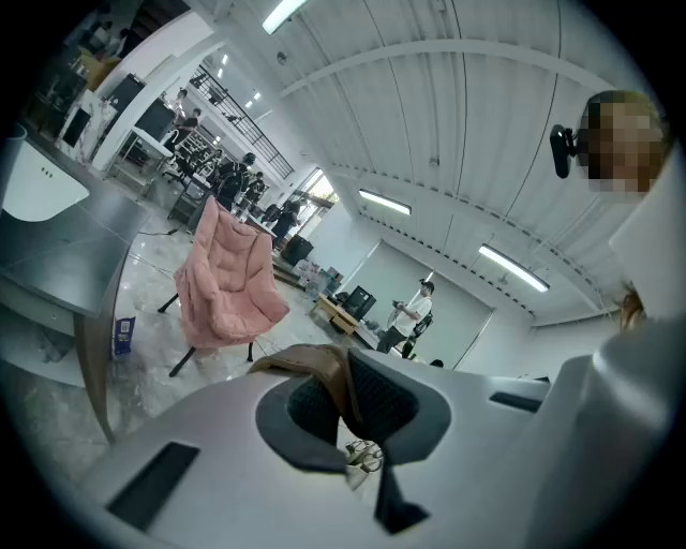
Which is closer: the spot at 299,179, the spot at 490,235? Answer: The spot at 490,235
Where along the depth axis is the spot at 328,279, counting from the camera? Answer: About 3.98 m
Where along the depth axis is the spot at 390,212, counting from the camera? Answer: About 3.53 m
